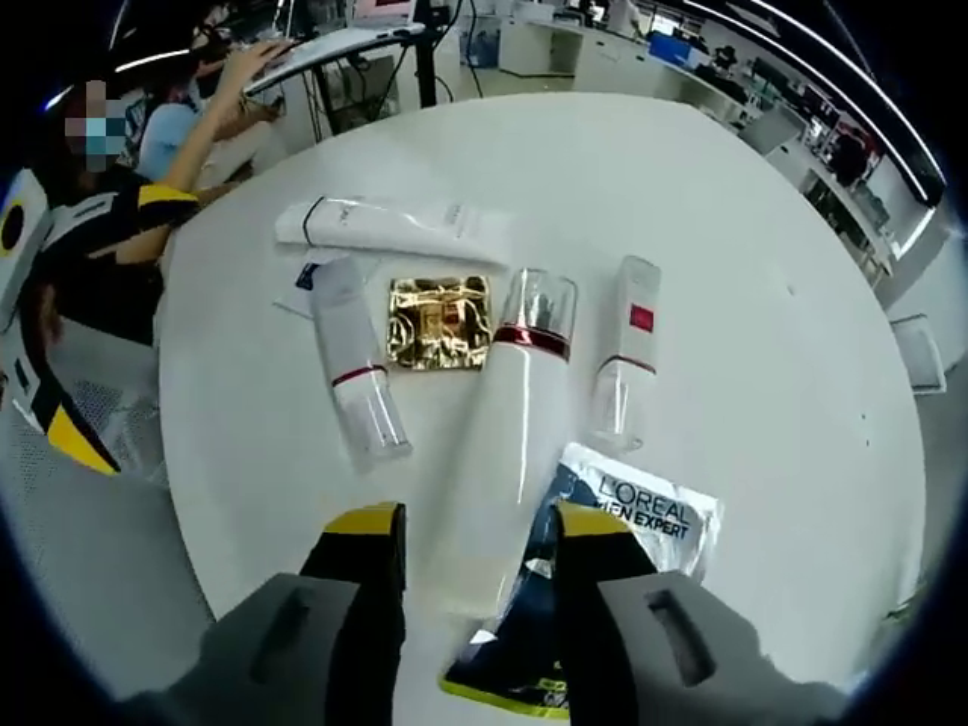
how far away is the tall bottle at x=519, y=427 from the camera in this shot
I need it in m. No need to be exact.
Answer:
Maybe 0.13 metres.
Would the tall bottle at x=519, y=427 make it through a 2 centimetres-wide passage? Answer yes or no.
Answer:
No
